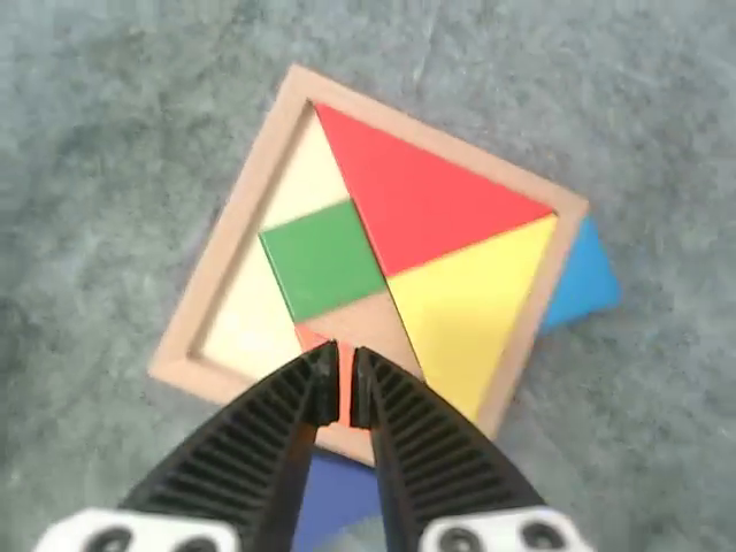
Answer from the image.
The real-world distance between pixel x=714, y=395 and the square wooden tray @ x=230, y=225 is approximately 19.5 cm.
The range from the camera to the square wooden tray @ x=230, y=225 is 18.5 cm.
Taking depth into account, pixel x=638, y=412 and pixel x=301, y=35 are 19.3 cm apart.
The distance separating pixel x=560, y=309 and pixel x=725, y=481 is roughly 9.6 cm.
The camera sees pixel x=714, y=395 at a depth of 20.3 cm.
The image puts pixel x=725, y=481 at a depth of 20.1 cm.
The scene depth at pixel x=301, y=35 is 20.0 cm.
